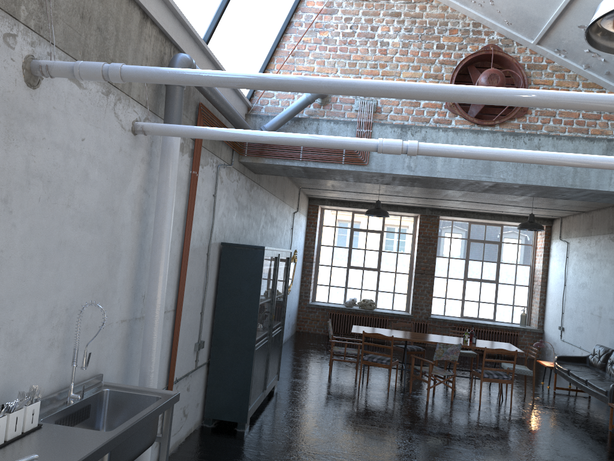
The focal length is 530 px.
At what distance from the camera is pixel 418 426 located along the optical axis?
7.47 metres

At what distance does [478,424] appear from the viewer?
7859mm

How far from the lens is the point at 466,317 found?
51.3ft

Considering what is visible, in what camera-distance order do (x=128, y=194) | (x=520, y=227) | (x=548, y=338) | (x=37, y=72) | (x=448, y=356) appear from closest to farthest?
(x=37, y=72), (x=128, y=194), (x=448, y=356), (x=520, y=227), (x=548, y=338)

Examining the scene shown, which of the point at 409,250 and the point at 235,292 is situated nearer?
the point at 235,292

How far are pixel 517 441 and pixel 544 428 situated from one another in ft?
3.48

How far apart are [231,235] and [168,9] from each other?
3.42m

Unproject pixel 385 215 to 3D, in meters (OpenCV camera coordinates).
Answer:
(1.54, -0.30, 10.41)

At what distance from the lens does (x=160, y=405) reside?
3475mm

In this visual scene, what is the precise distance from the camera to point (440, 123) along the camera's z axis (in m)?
7.11

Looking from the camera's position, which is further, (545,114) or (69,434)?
(545,114)

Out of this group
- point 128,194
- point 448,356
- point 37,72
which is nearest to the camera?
point 37,72

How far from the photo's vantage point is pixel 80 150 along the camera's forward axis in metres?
3.42

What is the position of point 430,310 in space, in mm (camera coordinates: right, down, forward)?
(3482, 2245, 15025)

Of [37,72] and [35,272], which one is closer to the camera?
[37,72]

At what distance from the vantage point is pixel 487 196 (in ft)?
38.2

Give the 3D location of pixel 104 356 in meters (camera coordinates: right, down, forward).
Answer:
(-1.53, 0.95, 4.00)

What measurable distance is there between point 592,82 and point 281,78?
5.83 meters

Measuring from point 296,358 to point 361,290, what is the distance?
5063mm

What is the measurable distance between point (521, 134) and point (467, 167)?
80 centimetres

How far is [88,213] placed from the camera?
11.8ft

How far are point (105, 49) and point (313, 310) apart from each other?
1241 cm

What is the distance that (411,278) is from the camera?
51.8 feet
